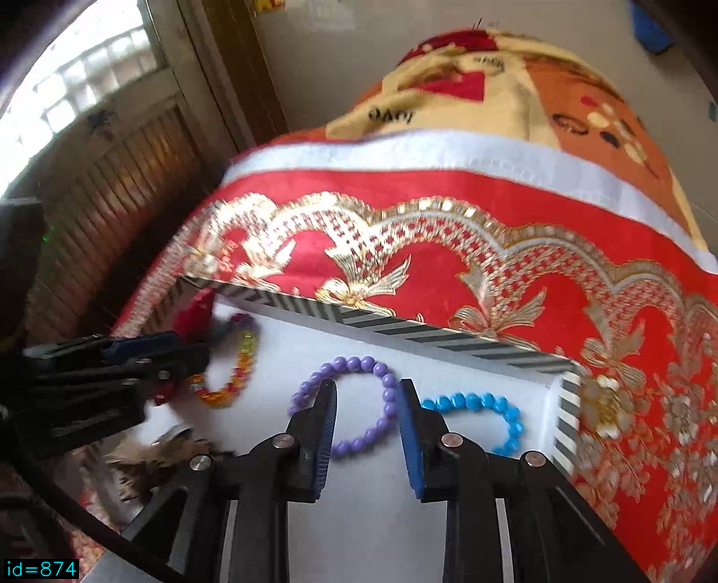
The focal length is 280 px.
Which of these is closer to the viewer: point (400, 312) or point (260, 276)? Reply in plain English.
The nearer one is point (400, 312).

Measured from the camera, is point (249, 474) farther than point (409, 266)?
Nope

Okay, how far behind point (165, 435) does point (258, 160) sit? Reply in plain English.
157 millimetres more distance.

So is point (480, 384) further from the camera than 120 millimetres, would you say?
Yep

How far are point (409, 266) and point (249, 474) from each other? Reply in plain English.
I'd say 177 millimetres.

